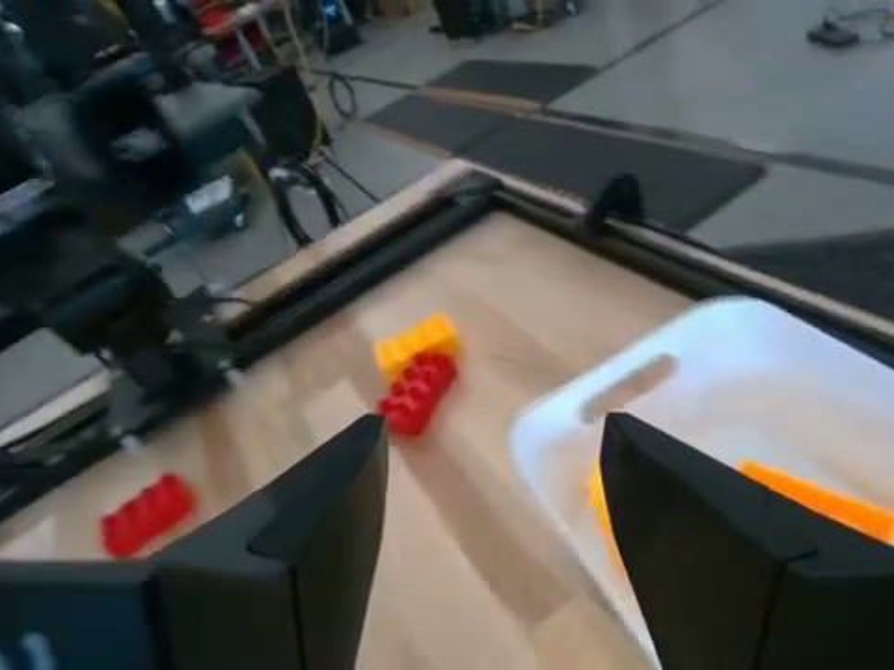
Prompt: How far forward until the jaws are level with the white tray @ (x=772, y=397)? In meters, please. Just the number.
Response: 0.170

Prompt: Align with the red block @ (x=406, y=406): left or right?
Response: left

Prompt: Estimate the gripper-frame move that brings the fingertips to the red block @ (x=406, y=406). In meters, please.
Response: 0.032 left, 0.132 down, 0.273 forward

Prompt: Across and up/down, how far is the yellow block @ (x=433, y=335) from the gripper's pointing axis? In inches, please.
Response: 0.6 left, 4.1 down

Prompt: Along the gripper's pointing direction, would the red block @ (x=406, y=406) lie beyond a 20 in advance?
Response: nope

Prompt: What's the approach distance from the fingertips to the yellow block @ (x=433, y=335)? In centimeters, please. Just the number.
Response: 33.7

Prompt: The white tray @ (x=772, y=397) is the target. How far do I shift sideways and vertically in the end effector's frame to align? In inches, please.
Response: 6.0 right, 2.9 down

